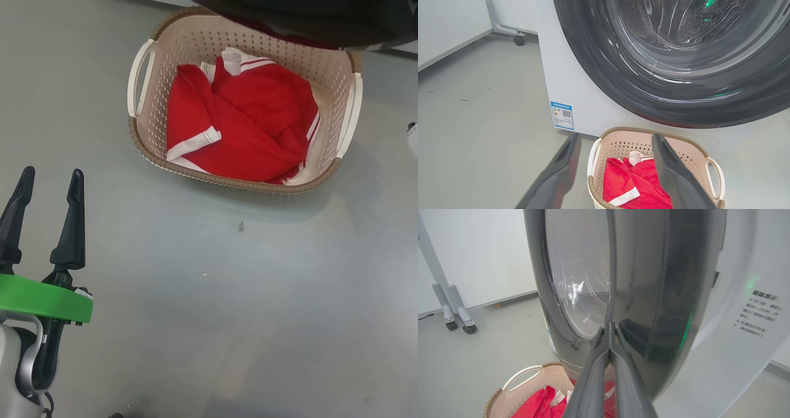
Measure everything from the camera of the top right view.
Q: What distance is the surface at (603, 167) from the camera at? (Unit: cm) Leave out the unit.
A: 41.1
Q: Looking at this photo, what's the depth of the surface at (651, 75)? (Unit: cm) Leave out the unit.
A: 37.1
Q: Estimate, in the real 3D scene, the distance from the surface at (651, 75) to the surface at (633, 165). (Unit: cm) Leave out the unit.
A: 23.3
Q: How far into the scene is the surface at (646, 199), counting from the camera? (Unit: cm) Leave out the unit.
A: 35.9
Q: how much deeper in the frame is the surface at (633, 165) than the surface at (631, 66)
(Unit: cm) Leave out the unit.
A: 6.8
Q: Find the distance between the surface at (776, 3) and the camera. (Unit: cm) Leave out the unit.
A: 26.2
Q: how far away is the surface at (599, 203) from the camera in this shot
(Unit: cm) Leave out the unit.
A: 30.2
